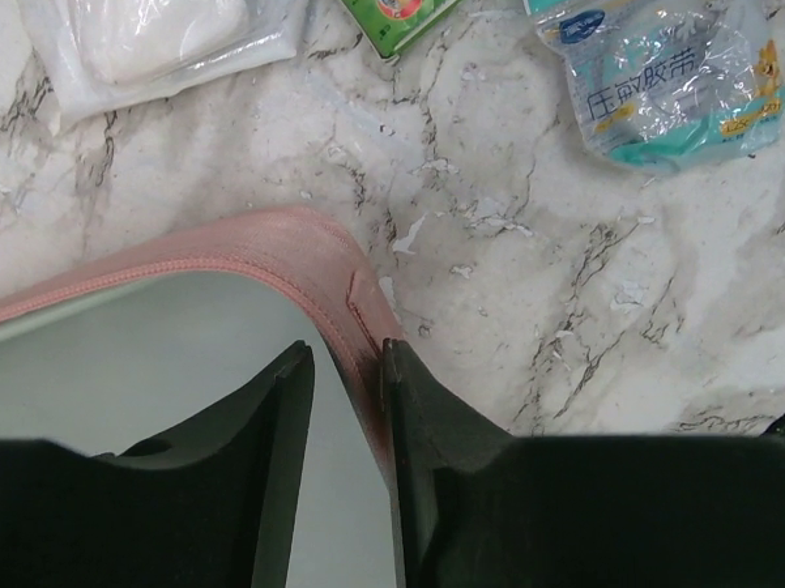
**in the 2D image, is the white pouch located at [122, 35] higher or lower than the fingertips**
higher

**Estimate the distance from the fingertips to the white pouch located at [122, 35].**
131 millimeters

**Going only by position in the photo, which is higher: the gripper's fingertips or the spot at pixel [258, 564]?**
the gripper's fingertips

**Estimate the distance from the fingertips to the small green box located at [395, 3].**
112 millimeters

